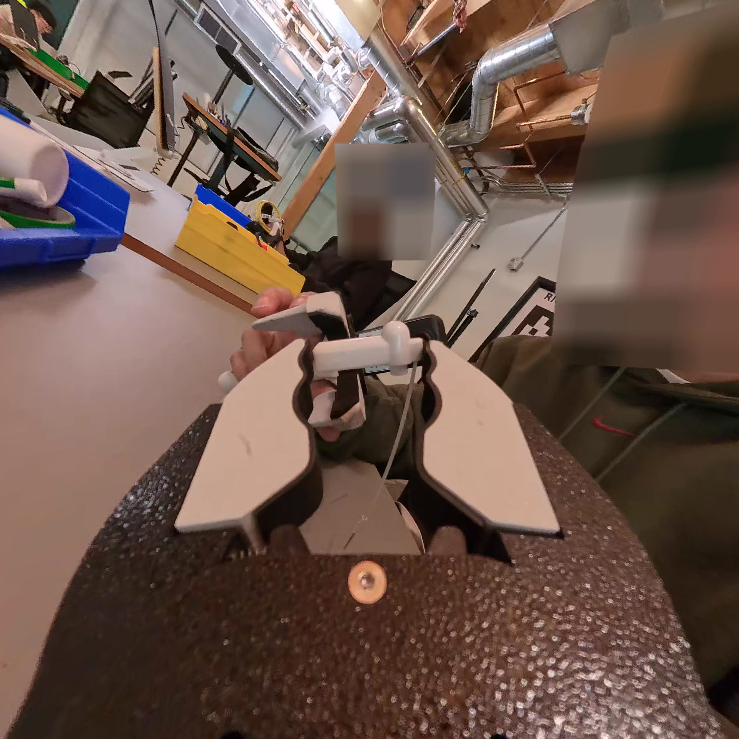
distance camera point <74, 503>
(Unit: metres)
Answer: ~0.169 m
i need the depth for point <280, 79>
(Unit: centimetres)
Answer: ~489.8 cm
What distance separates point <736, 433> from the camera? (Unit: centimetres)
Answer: ~27.8 cm
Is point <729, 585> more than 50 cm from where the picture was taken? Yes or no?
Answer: no
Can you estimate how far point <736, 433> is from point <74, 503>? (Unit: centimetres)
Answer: ~50.2 cm
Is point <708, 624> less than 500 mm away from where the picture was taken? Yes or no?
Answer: yes
